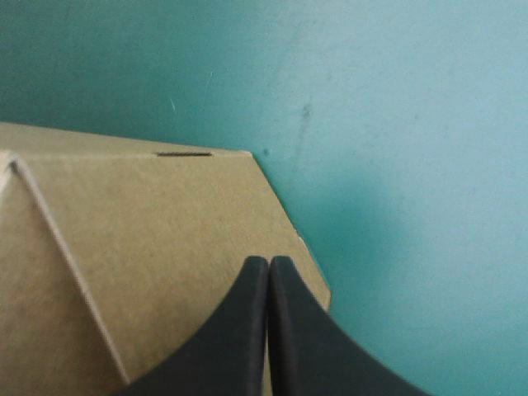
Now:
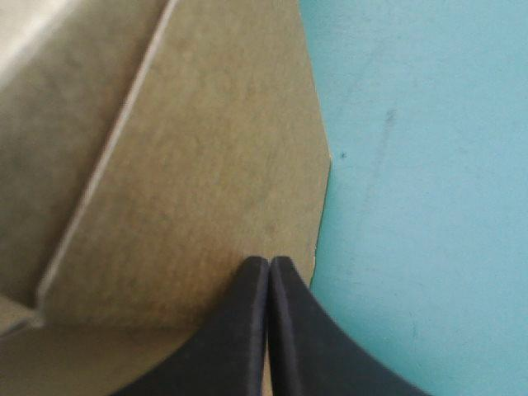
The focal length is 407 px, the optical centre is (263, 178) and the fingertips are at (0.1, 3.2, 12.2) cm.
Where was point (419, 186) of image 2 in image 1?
[332, 179]
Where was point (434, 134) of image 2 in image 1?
[345, 129]
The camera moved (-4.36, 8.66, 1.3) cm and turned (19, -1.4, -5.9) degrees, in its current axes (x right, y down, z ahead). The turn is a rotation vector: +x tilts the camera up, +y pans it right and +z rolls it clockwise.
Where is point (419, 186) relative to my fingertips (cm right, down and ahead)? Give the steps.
Same point in image 1: (332, 179)
Lens distortion: small
With the camera's turn undone = (332, 179) rotated by (-19, 1.4, 5.9) degrees = (339, 328)
Parallax in y = 328 - 186 = 142 px
Pixels from centre = 328 - 178 = 150 px
Depth = (focal length * move down - pixels from centre * move ahead) / parallax = (407 * 8.66 - 150 * 1.3) / 142 = (3524.62 - 195) / 142 = 3329.62 / 142 = 23.4 cm
Right of the camera = (x - centre x) * depth / focal length = (419 - 263) * 23.4 / 407 = 9.0 cm
Down from the camera = (y - centre y) * depth / focal length = (186 - 178) * 23.4 / 407 = 0.5 cm
From the fingertips = (right, down, depth) - fingertips = (9.0, 0.5, 23.4) - (0.1, 3.2, 12.2) = (8.9, -2.7, 11.2) cm
Between the fingers? no
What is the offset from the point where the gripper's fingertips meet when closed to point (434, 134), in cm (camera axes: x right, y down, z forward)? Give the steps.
Same point in image 1: (345, 129)
Lens distortion: small
With the camera's turn undone = (345, 129) rotated by (-19, 1.4, 5.9) degrees = (355, 275)
Parallax in y = 275 - 134 = 141 px
Pixels from centre = 275 - 178 = 97 px
Depth = (focal length * move down - pixels from centre * move ahead) / parallax = (407 * 8.66 - 97 * 1.3) / 141 = (3524.62 - 126.1) / 141 = 3398.52 / 141 = 24.1 cm
Right of the camera = (x - centre x) * depth / focal length = (434 - 263) * 24.1 / 407 = 10.1 cm
Down from the camera = (y - centre y) * depth / focal length = (134 - 178) * 24.1 / 407 = -2.6 cm
From the fingertips = (right, down, depth) - fingertips = (10.1, -2.6, 24.1) - (0.1, 3.2, 12.2) = (10.0, -5.8, 11.9) cm
Between the fingers? no
